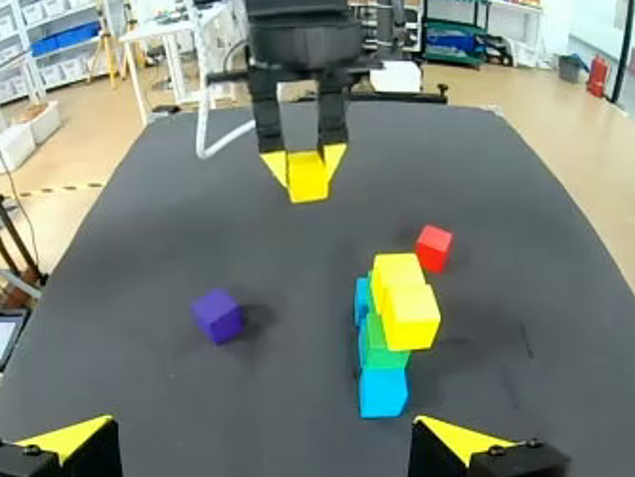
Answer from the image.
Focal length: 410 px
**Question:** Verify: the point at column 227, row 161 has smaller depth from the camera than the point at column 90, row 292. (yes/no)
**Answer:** No.

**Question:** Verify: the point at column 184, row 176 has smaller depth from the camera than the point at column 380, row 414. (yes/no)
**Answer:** No.

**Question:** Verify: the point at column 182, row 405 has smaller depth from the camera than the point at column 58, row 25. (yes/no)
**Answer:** Yes.

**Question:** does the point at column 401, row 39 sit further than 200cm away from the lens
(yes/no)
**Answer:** Yes.

